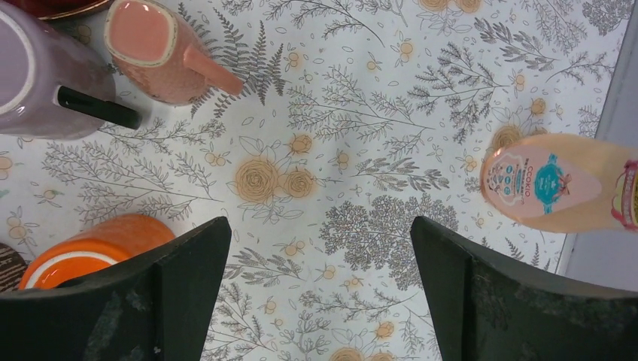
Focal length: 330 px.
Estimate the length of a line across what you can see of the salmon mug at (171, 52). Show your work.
True size ≈ 5.9 cm
Opposite edges: (138, 86), (193, 31)
Size in the image = √((193 − 138)² + (86 − 31)²) = 78 px
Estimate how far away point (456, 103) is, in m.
0.348
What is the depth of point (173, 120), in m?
0.298
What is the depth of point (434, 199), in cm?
35.3
